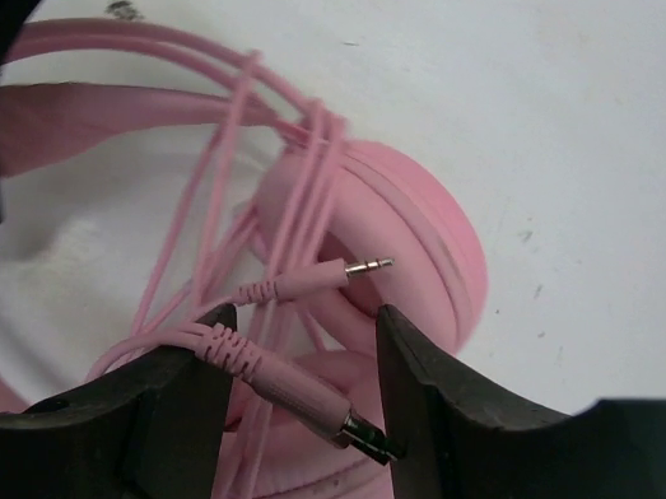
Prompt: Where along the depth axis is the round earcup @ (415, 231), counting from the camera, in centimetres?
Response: 17.0 centimetres.

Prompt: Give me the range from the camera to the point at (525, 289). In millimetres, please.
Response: Around 326 millimetres.

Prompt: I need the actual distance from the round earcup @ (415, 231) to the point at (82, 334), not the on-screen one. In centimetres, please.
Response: 15.8 centimetres

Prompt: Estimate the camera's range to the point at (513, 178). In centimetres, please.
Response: Roughly 32.8 centimetres.

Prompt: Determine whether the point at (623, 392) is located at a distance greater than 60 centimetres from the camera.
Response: No

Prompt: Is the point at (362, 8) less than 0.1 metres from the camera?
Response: No

